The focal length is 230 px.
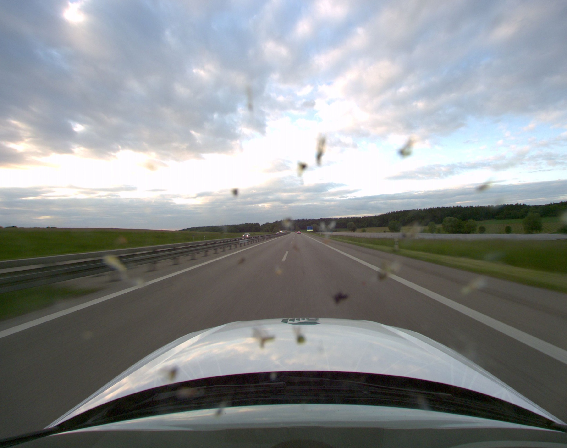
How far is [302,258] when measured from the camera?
13270 millimetres

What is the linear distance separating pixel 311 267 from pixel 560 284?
23.9 ft

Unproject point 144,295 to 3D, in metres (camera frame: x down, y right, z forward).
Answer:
(1.79, -3.50, 6.05)

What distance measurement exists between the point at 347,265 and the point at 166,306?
731cm

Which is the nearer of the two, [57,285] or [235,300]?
[235,300]

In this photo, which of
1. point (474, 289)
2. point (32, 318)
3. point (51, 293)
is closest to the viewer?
point (32, 318)

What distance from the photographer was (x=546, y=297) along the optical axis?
15.3 ft

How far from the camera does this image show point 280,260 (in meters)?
12.7

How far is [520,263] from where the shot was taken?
8.11 m

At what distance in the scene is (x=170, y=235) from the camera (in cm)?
5492

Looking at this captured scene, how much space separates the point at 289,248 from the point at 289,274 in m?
12.7

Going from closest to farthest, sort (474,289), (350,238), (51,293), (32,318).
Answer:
(32,318), (474,289), (51,293), (350,238)

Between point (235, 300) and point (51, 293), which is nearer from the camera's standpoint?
point (235, 300)

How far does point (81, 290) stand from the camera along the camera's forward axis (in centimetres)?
662

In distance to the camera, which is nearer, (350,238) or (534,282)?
(534,282)

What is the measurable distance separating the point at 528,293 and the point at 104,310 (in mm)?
9435

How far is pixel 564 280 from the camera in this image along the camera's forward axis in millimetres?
5676

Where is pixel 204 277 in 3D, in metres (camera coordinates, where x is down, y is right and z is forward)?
(1.85, -2.73, 8.20)

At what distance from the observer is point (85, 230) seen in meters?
39.9

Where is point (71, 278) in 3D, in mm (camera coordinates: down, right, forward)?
(1431, -5597, 6473)

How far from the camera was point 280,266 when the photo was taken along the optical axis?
10564mm

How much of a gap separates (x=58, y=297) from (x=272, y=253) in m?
11.9

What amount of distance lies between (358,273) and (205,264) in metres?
7.50
